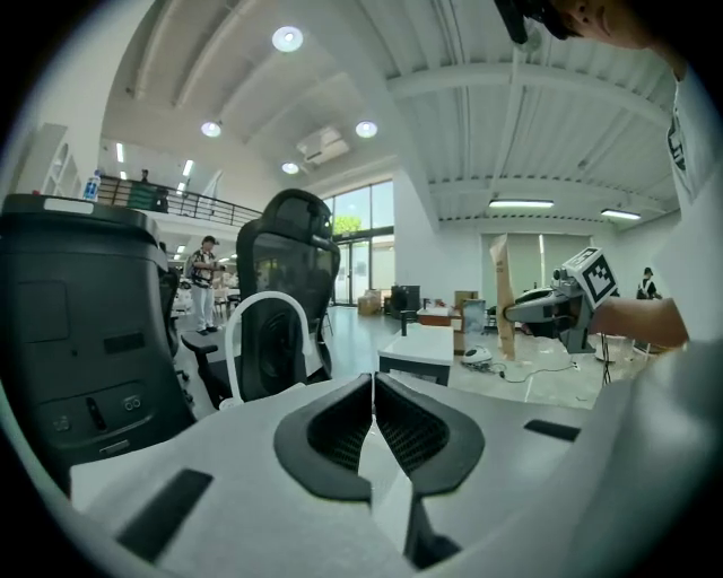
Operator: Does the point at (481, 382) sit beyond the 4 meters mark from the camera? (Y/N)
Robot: N
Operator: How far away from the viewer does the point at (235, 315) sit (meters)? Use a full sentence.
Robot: Measured from the camera, the point at (235, 315) is 0.29 meters away.
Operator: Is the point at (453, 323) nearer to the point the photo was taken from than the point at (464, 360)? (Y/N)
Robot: N
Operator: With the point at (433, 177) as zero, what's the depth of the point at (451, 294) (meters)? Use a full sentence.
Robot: Relative to the point at (433, 177), the point at (451, 294) is further back by 1.73 meters.
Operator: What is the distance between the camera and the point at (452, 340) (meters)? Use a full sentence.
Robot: From the lens, the point at (452, 340) is about 1.06 meters away.
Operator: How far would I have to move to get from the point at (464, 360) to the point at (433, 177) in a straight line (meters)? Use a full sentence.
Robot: A straight line from the point at (464, 360) to the point at (433, 177) would be 2.91 meters long.
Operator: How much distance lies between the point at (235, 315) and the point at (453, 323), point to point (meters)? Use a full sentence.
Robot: The distance separating the point at (235, 315) and the point at (453, 323) is roughly 2.79 meters.
